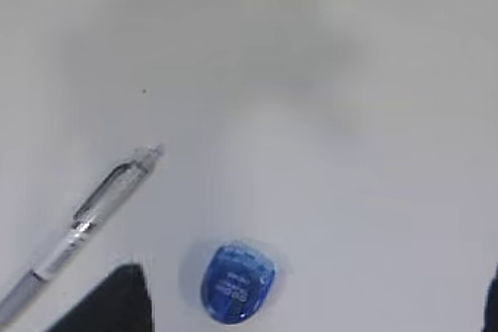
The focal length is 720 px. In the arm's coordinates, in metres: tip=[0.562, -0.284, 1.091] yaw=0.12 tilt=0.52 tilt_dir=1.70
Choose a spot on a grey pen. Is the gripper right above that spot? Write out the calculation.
Grey pen: at (132, 173)
Spot straight below the gripper: (306, 221)
Offset right in the picture ≈ -0.102 m
Offset up in the picture ≈ 0.028 m
Picture right, in the arm's axes = (cos(yaw), sin(yaw)) = (cos(0.12), sin(0.12)) = (0.993, 0.120)
Picture up, in the arm's axes = (-sin(yaw), cos(yaw)) = (-0.120, 0.993)
Move = offset right * picture right + offset up * picture up = -0.102 * (0.993, 0.120) + 0.028 * (-0.120, 0.993) = (-0.105, 0.016) m
Goal = tip + move = (0.562, -0.284) + (-0.105, 0.016) = (0.457, -0.268) m
Distance to move = sqrt((-0.105)^2 + 0.016^2) = 0.106 m
Lined up (within 0.02 m)? 0.106 >= 0.02, so no
